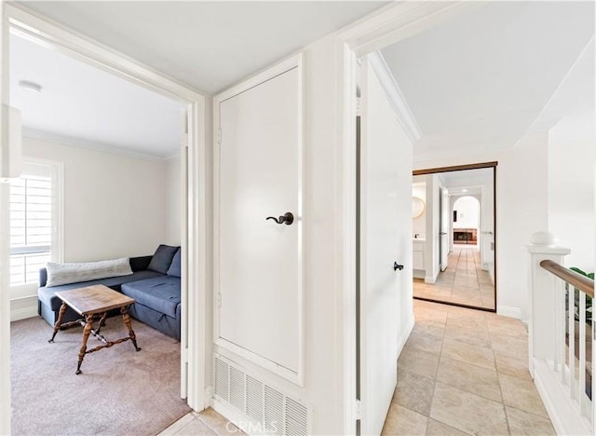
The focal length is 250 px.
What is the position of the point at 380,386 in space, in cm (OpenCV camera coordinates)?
(46, 95, 138)

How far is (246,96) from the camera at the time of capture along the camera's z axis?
4.79 feet

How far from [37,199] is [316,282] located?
4.00 metres

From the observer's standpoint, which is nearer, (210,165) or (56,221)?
(210,165)

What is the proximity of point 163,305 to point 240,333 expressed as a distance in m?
1.56

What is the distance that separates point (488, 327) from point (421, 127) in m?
2.33

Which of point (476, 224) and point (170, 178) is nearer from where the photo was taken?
point (170, 178)

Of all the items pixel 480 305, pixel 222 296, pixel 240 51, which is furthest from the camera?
pixel 480 305

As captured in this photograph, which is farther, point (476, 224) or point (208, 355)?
point (476, 224)

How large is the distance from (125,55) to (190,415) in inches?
83.7

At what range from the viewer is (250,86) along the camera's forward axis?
1.43 meters

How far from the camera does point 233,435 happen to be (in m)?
1.41

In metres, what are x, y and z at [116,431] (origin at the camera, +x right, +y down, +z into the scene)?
(-1.07, 1.27, 1.46)

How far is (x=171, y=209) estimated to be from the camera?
4418mm

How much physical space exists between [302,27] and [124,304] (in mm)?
2564

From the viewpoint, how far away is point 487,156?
321cm

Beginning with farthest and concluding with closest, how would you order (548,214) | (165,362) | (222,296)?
(548,214) → (165,362) → (222,296)

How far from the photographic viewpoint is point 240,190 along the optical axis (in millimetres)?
1500

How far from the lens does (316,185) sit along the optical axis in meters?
1.20

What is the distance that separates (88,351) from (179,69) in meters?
2.35

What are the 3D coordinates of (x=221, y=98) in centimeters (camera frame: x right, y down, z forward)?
(-50, -78, 160)

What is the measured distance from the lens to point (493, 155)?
10.4ft

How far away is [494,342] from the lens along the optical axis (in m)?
2.42
